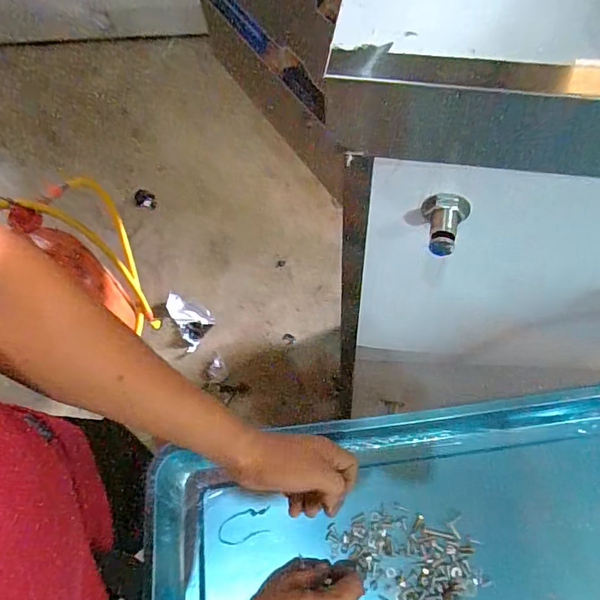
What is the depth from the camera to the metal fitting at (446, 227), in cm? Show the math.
Edge pixels: (445, 192), (445, 256)
True span across the view ≈ 4.7 cm
Span in pixels = 256 - 192 = 64 px
Focal length ≈ 470 px
Distance from the camera = focal length × true span / span in pixels = 470 × 4.7 / 64 = 34.5 cm
